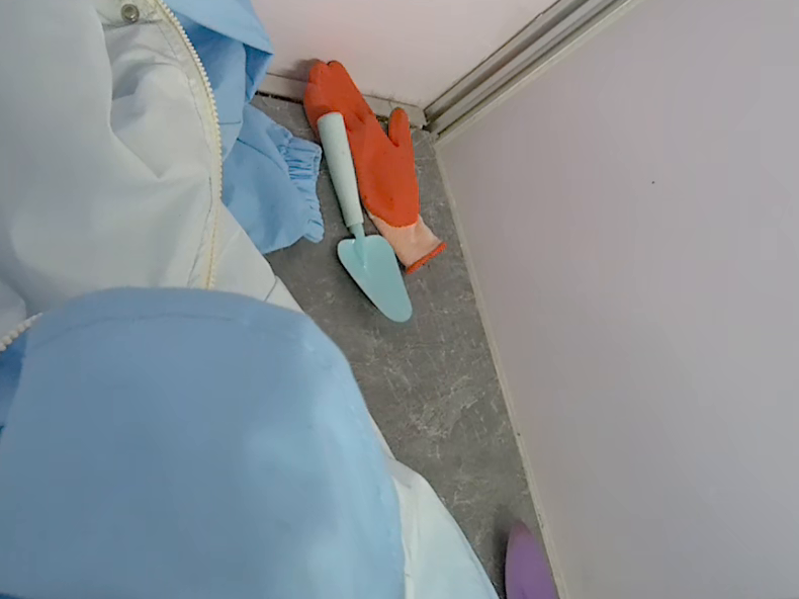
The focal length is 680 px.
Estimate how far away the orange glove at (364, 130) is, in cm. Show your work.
Physical span ≈ 22.6 cm
Edge pixels: (320, 62), (442, 248)
Span in pixels = √((442 - 320)² + (248 - 62)²) = 222 px
Depth = focal length × physical span / span in pixels = 680 × 22.6 / 222 = 69.2 cm
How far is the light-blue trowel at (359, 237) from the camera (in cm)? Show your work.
Physical span ≈ 18.7 cm
Edge pixels: (316, 127), (393, 320)
Span in pixels = √((393 - 316)² + (320 - 127)²) = 208 px
Depth = focal length × physical span / span in pixels = 680 × 18.7 / 208 = 61.1 cm
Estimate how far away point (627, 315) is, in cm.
67.8
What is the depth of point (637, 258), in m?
0.669
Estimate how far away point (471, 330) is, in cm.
72.5
